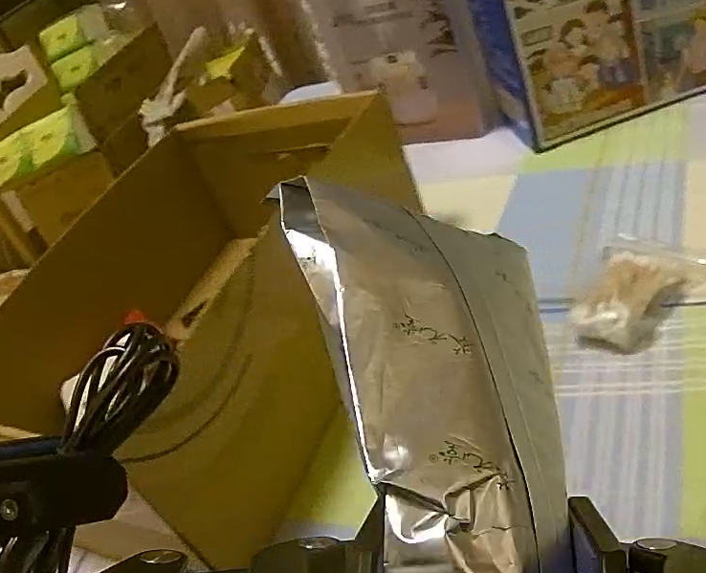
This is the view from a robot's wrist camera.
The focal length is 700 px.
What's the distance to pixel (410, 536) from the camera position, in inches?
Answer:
4.1in
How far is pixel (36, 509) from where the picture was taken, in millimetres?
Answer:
172mm
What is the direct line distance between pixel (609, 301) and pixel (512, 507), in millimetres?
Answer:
340mm
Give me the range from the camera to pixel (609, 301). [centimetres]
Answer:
41.9cm
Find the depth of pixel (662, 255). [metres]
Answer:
0.455m
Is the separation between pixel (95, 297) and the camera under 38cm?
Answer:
no
